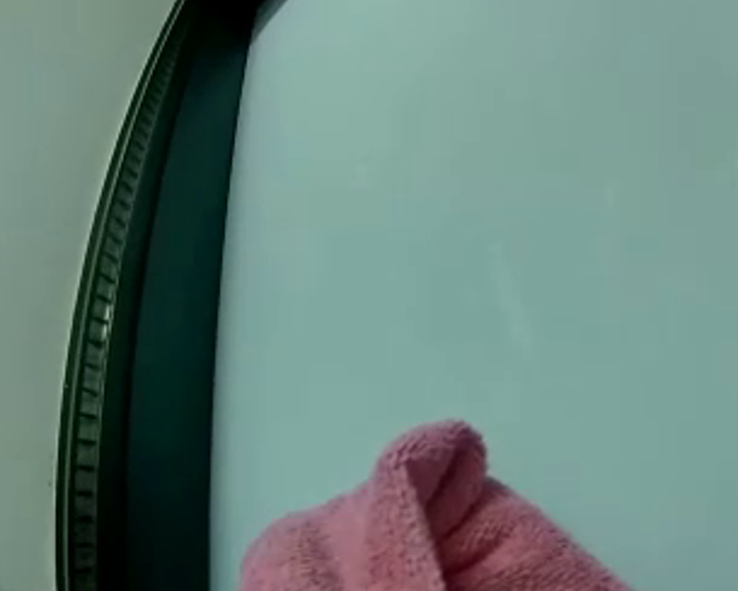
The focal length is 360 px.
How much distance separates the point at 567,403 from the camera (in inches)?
3.58

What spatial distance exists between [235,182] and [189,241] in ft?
0.226

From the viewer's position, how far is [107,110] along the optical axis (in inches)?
13.63

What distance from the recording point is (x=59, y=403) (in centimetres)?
21.1

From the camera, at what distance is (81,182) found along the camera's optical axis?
0.296m

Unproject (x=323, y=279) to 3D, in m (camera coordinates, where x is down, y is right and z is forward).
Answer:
(-0.008, -0.022, 0.179)

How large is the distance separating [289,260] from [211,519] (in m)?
0.168

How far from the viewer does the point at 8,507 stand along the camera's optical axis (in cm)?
15.3

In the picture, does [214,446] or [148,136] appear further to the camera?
[148,136]

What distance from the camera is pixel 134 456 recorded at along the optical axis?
17.1cm

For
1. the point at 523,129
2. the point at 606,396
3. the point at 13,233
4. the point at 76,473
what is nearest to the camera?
the point at 606,396

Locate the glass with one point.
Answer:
(647, 211)

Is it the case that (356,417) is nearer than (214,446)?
Yes

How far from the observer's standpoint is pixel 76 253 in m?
0.269

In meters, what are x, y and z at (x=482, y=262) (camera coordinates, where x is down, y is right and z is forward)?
(-0.011, 0.037, 0.124)

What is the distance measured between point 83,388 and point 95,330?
0.038 metres

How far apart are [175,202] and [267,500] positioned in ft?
0.742

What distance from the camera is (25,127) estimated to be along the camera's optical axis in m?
0.274
